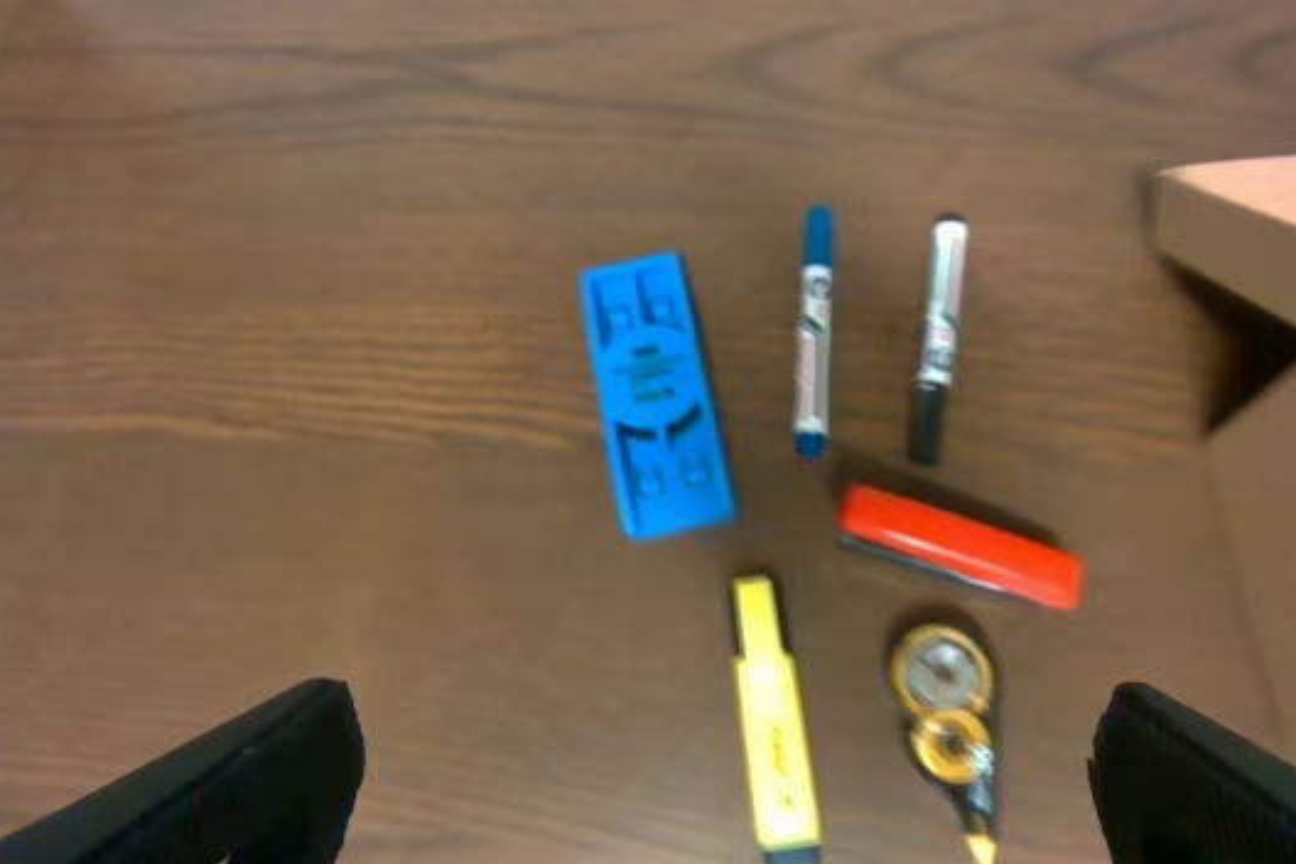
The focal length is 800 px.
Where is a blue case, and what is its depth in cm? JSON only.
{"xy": [651, 379], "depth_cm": 38.2}
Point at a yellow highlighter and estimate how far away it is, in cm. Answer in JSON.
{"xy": [767, 666], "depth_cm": 34.0}
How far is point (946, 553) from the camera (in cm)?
33.1
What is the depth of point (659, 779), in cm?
34.2
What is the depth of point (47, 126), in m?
0.518
